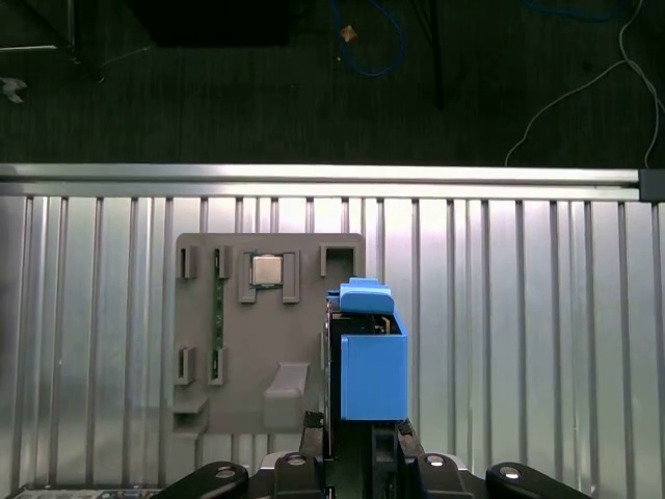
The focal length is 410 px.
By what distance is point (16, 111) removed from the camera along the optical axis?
1.270 metres

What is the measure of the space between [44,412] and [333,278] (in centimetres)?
34.8

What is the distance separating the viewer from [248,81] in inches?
50.59

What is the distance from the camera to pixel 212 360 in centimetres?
42.0

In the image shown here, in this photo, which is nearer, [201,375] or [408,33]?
[201,375]

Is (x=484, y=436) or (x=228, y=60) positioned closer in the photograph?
(x=484, y=436)

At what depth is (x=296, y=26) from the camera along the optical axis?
129.7 centimetres

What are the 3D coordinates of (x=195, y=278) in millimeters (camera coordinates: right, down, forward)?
(-148, 26, 445)

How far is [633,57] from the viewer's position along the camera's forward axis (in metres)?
1.325

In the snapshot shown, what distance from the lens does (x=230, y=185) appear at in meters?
0.462

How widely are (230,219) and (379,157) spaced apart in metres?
0.898

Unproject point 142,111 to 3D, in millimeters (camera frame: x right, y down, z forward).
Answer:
(-592, -445, 1274)

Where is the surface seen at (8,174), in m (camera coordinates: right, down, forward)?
(-0.363, -0.090, 0.456)

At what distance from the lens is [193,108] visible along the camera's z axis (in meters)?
1.277

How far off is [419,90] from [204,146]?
0.696 m

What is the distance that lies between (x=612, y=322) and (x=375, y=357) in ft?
1.505

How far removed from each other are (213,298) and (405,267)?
21.4 cm

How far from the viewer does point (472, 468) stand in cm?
44.8

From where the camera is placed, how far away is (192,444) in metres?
0.445

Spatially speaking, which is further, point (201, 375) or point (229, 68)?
point (229, 68)

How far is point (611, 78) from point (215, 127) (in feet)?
4.205
